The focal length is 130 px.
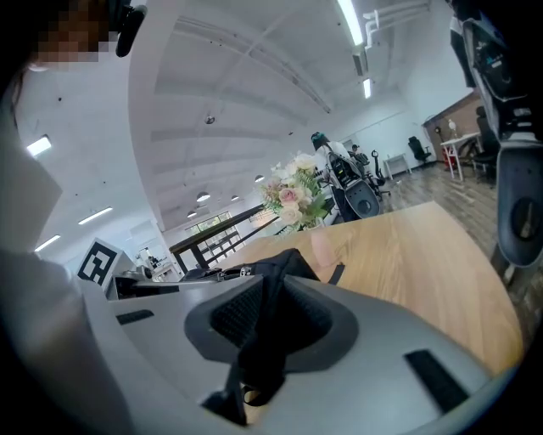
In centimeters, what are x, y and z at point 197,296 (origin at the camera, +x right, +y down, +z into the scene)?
(-4.6, 5.0, 6.3)

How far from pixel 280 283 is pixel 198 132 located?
417.0 centimetres

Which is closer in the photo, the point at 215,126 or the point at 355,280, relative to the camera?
the point at 355,280

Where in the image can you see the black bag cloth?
(276, 273)

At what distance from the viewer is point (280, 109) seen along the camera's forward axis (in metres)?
3.368

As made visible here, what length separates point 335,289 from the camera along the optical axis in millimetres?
77

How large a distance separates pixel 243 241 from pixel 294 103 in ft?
14.372

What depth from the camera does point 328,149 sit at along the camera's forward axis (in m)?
1.368

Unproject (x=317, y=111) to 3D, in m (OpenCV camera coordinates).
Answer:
(1.744, -3.990, 4.042)

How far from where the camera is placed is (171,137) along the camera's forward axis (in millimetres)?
2477

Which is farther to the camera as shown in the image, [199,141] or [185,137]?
[199,141]

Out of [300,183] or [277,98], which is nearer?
[300,183]

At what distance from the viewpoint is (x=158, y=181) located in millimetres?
3485

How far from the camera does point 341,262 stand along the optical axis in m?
0.333

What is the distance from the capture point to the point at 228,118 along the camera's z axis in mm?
2955

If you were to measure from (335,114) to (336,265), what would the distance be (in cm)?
581.7

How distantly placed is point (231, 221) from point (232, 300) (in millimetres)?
1177

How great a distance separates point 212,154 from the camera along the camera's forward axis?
411.8 cm
